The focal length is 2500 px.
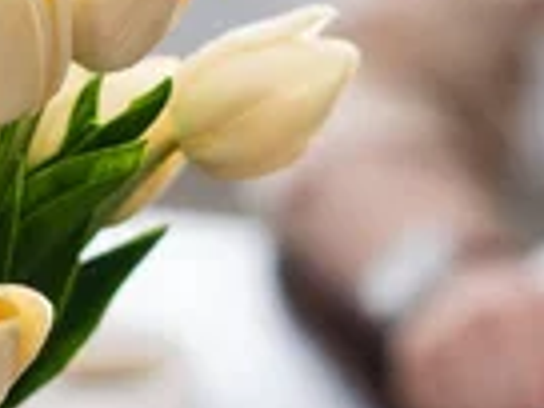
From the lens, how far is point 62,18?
59 centimetres

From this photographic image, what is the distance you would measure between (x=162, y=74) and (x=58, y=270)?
62 millimetres

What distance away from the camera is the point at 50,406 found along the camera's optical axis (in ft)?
3.56

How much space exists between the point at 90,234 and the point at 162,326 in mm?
488

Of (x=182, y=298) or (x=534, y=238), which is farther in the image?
(x=534, y=238)

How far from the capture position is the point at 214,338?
1346mm

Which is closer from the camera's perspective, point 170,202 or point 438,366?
point 438,366

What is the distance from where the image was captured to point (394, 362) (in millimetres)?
1299

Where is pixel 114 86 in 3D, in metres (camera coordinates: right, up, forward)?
(-0.04, 0.03, 0.67)

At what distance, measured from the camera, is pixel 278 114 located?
64 centimetres

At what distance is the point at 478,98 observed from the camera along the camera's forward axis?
1712 millimetres

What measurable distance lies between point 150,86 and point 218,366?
0.65 metres

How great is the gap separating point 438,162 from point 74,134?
3.20ft

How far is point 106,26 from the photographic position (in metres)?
0.60

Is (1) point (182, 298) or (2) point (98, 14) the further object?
(1) point (182, 298)

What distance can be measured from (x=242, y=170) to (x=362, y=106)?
99 centimetres

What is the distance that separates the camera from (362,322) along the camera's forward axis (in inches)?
54.3

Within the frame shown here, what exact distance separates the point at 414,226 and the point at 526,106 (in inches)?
19.0

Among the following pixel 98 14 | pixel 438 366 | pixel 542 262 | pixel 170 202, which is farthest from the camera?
pixel 170 202

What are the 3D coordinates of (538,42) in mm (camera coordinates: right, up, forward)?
(190, 116, 1792)

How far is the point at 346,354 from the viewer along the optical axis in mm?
1346

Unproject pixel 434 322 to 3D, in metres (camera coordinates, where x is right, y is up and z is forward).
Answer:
(0.08, -0.06, 1.28)

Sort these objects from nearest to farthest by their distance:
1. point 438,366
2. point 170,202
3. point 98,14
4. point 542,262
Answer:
point 98,14 < point 438,366 < point 542,262 < point 170,202
